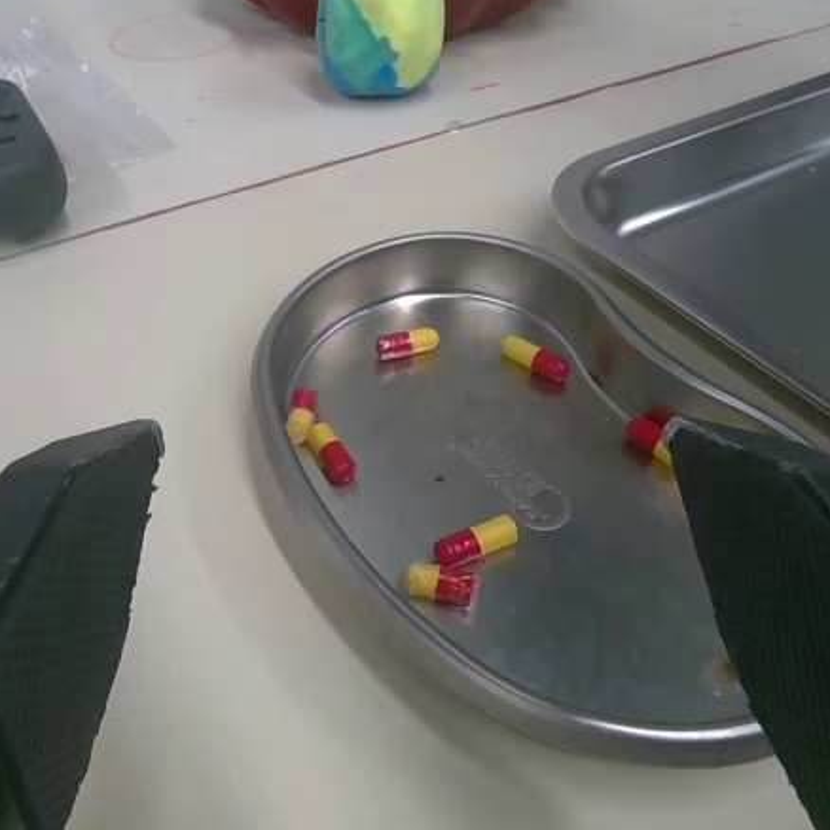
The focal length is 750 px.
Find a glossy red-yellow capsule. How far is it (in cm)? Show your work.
Location: (493, 535)
Edge pixels: (435, 558), (516, 526)
Size in pixels = √((516 - 435)² + (558 - 526)²) = 87 px
True size ≈ 2.2 cm
Distance = focal length · true size / size in pixels = 750 · 2.2 / 87 = 19.0 cm
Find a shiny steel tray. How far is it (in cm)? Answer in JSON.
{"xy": [586, 641], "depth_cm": 16.6}
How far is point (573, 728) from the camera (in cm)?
13.8
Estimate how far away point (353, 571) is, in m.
0.16
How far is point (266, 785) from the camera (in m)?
0.14
